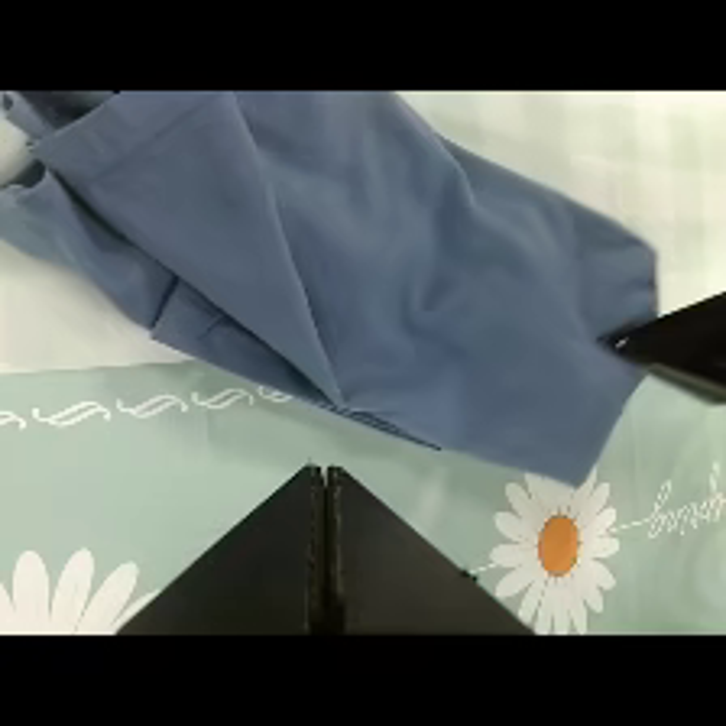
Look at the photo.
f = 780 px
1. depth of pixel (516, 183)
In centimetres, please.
About 47.3 cm
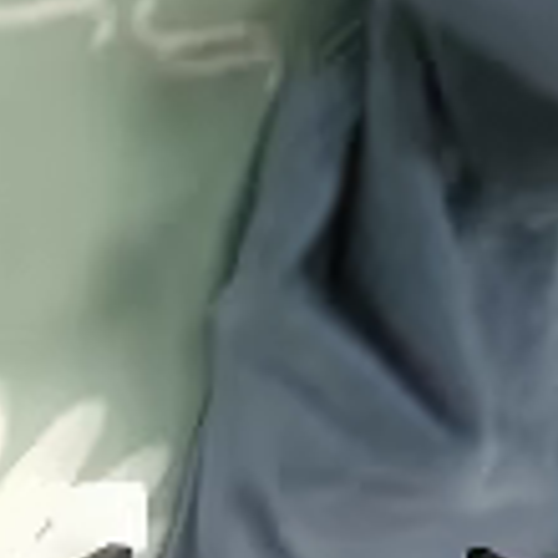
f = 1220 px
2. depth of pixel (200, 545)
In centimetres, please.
About 23.0 cm
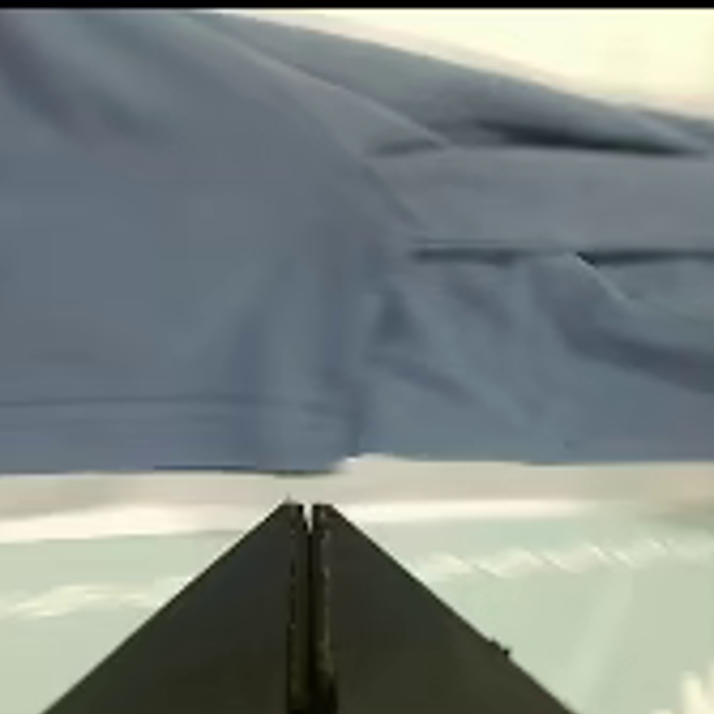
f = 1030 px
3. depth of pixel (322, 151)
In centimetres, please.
About 37.0 cm
